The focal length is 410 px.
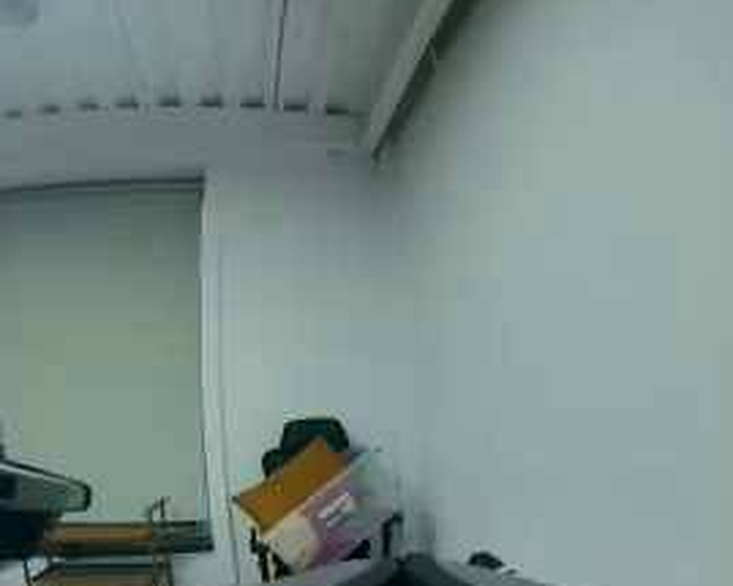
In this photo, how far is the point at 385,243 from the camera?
246.7cm

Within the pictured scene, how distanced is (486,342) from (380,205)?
140.0cm

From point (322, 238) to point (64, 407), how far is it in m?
1.759

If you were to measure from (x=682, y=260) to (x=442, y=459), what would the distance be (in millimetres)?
1313

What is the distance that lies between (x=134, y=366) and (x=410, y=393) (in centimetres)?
152.4

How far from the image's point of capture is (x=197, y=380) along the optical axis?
7.185 ft

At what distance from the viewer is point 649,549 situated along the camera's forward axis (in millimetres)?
654

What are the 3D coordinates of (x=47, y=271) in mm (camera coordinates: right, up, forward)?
(-1885, 185, 2181)

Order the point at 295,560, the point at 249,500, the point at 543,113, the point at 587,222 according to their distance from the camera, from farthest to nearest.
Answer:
the point at 249,500, the point at 295,560, the point at 543,113, the point at 587,222

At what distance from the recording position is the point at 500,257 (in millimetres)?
1341

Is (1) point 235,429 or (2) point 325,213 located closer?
(1) point 235,429

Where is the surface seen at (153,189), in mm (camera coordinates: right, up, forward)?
(-1301, 657, 2441)

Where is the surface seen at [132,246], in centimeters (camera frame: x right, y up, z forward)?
(-137.5, 30.0, 231.8)

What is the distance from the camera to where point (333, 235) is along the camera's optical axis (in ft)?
8.038

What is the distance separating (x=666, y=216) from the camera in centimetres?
72.9

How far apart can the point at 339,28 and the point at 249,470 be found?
228.3cm

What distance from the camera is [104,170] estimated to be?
2.308 m

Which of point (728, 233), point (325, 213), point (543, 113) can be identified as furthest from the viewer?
point (325, 213)

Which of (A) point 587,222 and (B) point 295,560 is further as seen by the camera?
(B) point 295,560

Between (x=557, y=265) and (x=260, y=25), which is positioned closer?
(x=557, y=265)

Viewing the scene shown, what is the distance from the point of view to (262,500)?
1.721 m

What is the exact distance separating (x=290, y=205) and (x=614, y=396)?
205.9 cm

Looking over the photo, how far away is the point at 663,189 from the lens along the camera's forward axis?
0.737m
